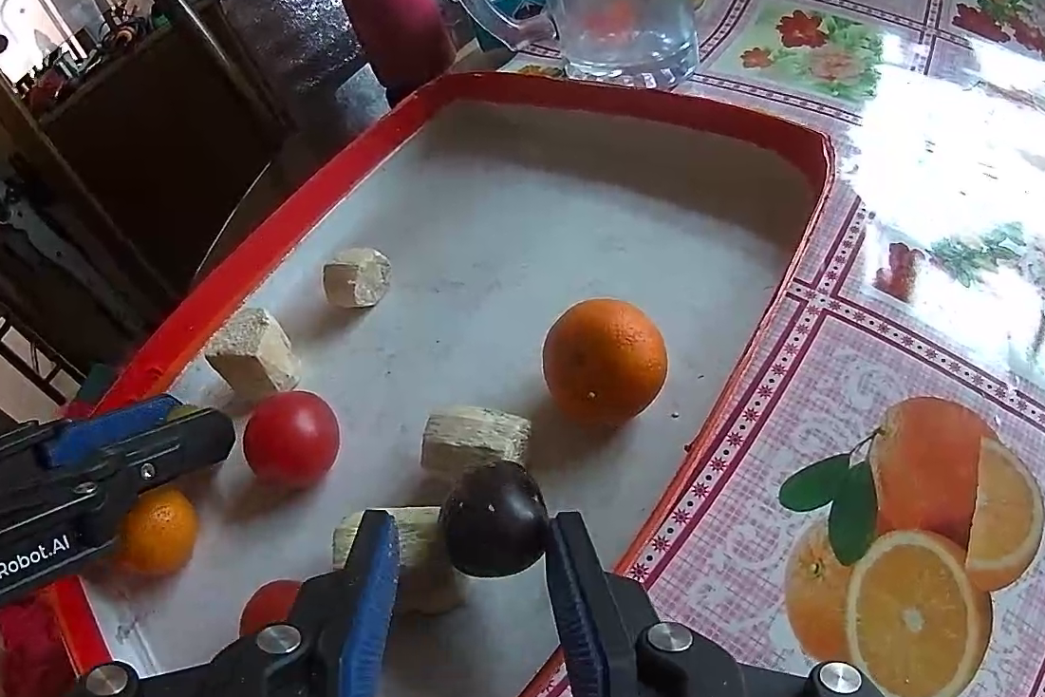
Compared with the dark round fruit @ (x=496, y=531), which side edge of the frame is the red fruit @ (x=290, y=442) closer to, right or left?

left

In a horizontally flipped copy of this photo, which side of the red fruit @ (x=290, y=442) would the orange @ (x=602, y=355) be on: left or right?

left

